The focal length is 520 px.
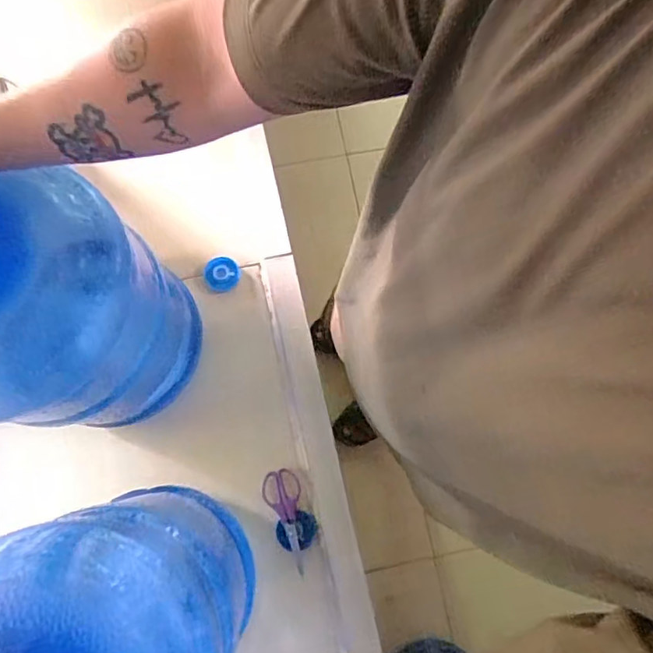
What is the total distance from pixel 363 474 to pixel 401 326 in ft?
3.623

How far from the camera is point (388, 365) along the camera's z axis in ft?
1.504

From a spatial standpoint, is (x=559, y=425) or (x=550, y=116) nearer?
(x=550, y=116)

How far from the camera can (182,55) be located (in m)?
0.336

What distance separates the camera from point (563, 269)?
23.6 centimetres

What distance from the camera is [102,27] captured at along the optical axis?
1.030 meters

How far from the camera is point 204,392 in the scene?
0.860 meters

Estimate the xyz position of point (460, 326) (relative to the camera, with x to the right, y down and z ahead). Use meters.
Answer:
(0.082, 0.000, 0.318)

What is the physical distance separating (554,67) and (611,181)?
0.056 metres

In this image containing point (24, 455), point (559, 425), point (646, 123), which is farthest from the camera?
point (24, 455)

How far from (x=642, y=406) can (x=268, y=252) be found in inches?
26.46

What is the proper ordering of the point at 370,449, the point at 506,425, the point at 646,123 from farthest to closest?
the point at 370,449, the point at 506,425, the point at 646,123

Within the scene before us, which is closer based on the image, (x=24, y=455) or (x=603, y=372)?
(x=603, y=372)

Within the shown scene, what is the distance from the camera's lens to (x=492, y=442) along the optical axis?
12.35 inches

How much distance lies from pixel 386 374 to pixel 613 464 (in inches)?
9.93

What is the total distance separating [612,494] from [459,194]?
165mm

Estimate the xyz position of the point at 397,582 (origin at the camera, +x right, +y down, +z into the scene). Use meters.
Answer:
(0.179, 0.652, 1.322)

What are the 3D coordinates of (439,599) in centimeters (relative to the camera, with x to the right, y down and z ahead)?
(28.3, 68.1, 129.5)

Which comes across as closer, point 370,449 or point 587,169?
point 587,169

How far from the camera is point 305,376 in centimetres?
81.3

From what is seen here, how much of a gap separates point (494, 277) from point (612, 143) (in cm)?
8.9

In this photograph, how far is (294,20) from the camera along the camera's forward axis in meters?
0.288

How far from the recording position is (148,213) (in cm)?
77.5
